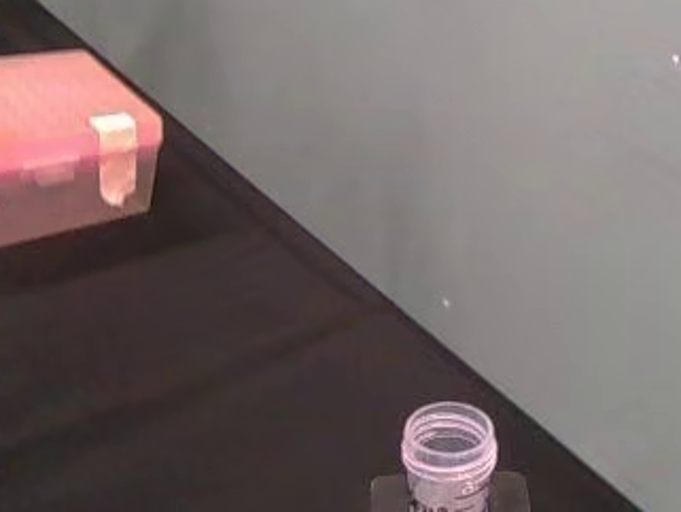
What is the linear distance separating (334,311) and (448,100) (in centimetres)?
45.6

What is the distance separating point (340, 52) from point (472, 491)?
2.621 ft

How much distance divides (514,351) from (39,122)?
582 millimetres

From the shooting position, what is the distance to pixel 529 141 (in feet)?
2.48

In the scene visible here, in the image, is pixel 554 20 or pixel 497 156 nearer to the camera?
pixel 554 20

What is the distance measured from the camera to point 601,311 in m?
0.75

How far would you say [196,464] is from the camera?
32.4 cm

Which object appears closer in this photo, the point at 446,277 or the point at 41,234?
the point at 41,234

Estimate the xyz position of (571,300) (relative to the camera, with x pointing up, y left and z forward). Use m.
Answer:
(-0.042, -0.218, 0.774)

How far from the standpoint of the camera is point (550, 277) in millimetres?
786

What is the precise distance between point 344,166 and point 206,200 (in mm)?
508

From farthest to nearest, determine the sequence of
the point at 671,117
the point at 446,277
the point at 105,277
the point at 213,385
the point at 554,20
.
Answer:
the point at 446,277 → the point at 554,20 → the point at 671,117 → the point at 105,277 → the point at 213,385

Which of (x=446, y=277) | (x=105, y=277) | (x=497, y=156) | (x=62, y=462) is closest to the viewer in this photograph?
(x=62, y=462)

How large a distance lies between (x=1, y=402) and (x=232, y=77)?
785 millimetres

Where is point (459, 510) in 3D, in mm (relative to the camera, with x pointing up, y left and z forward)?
(-45, -21, 151)

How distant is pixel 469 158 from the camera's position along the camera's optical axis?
2.678 ft

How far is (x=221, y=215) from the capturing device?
451mm

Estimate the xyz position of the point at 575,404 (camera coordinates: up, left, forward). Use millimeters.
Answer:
(-145, -231, 810)

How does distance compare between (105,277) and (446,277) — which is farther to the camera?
(446,277)

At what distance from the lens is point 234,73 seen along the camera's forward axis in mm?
1056

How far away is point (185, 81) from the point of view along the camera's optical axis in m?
1.15

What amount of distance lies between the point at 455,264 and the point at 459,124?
152 millimetres

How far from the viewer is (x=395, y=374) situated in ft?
1.25
